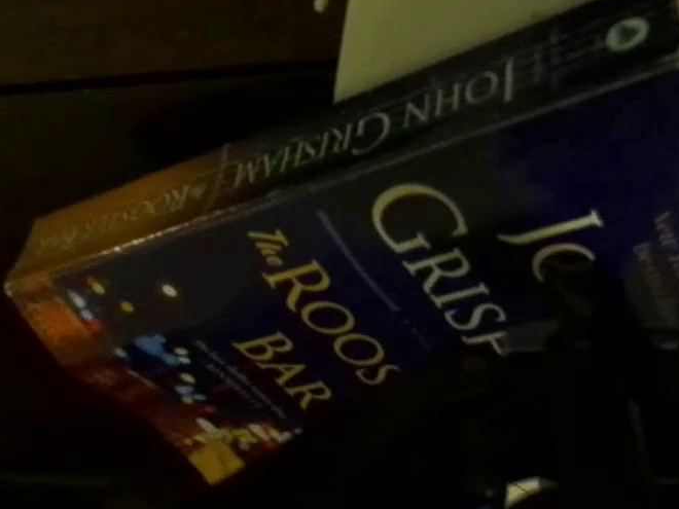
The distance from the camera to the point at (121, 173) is 26.2 centimetres.
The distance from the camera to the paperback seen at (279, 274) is 18.0 centimetres.
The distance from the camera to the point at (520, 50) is 14.4 centimetres.
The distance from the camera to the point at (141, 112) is 24.2 centimetres.
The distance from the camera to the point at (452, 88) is 15.1 centimetres.
